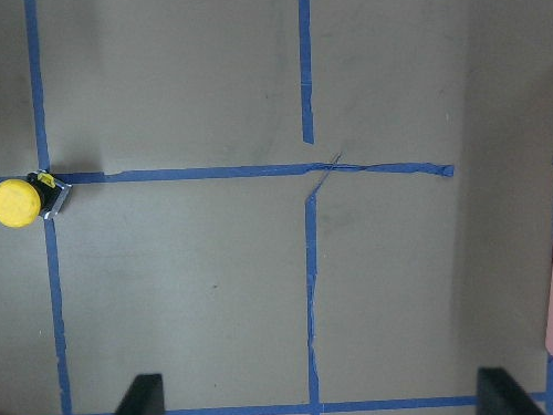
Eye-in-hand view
What distance is the point at (331,41) from the camera at? No need to be exact. Answer: Approximately 18 in
Please compute the straight-line distance between the point at (210,48) and the point at (552,218). No need to be exact. Answer: Approximately 14 in
What's the length of the vector from the point at (331,41) to the point at (170,82)? No need to be exact. Answer: Approximately 6 in
How far away does the point at (170,82) sit from the point where this was shot? No need to be exact. Answer: Approximately 18 in
From where this photo was taken, how far away is the point at (552,218)? No need to be exact. Answer: Approximately 19 in
Does the point at (280,255) fall at a range of less than 40 in from the camera? Yes or no? Answer: Yes
Range to the point at (210,48)? No need to be exact. Answer: Approximately 18 in
